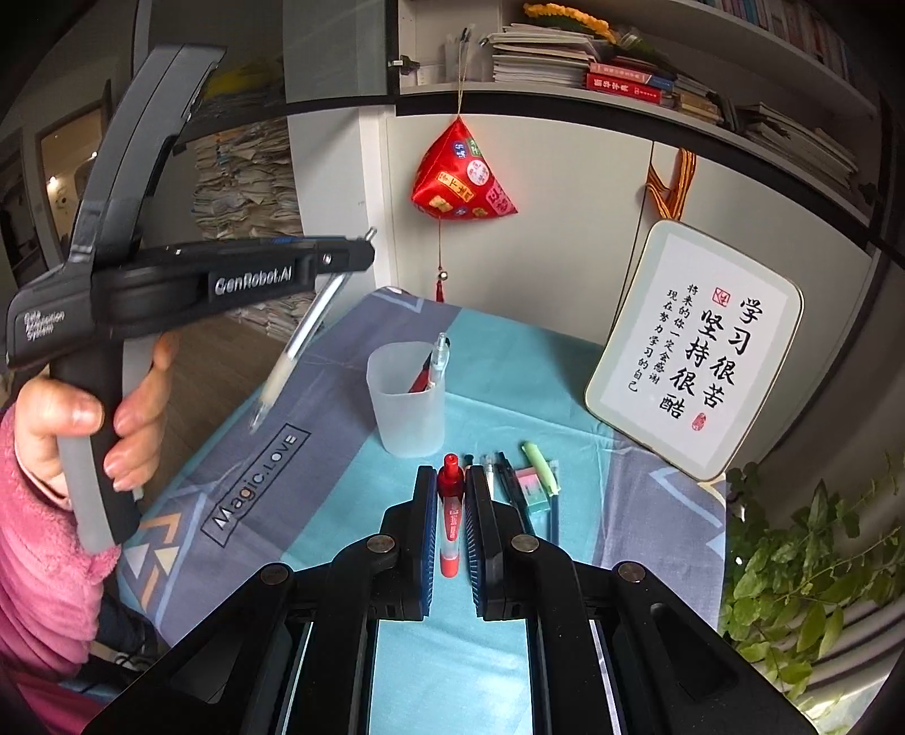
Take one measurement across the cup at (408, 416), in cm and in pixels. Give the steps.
Real size ≈ 11.4 cm
Endpoints: (402, 343), (412, 457)
Apparent size = √((412 − 402)² + (457 − 343)²) = 114 px
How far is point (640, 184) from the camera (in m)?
0.46
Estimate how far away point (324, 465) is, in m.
0.34
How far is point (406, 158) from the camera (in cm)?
61.7
